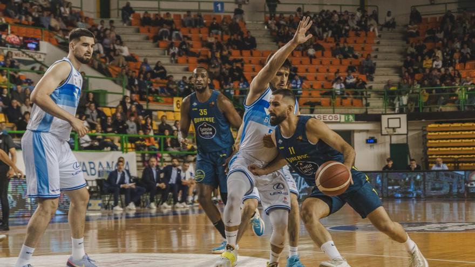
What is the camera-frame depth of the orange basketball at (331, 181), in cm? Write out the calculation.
Edges: (315, 178), (351, 178)
True span parallel to the image plane ~ 29.8 cm
Span in the image = 351 - 315 = 36 px
Focal length ~ 690 px
Distance from the camera = focal length * true span / span in the image = 690 * 29.8 / 36 = 571.2 cm
